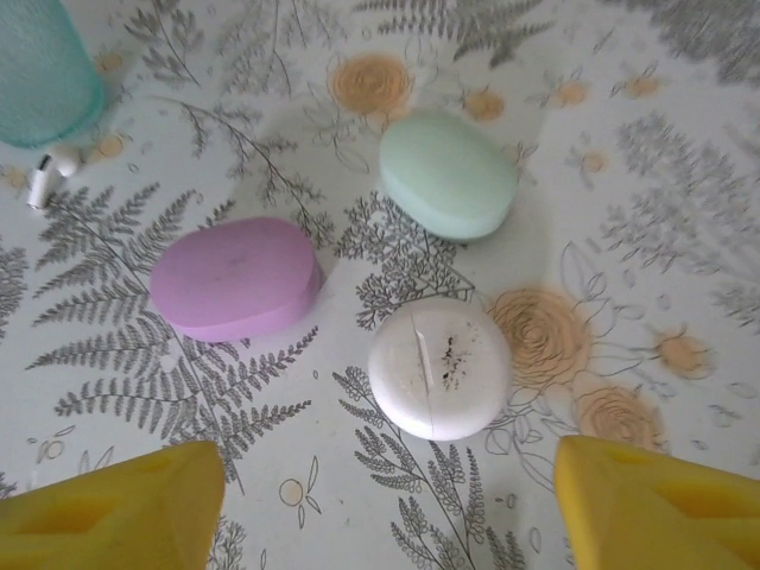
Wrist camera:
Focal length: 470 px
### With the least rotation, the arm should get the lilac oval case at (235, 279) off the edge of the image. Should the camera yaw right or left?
Right

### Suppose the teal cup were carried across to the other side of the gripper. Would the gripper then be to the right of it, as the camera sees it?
No

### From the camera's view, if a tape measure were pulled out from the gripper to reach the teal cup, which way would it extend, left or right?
Left

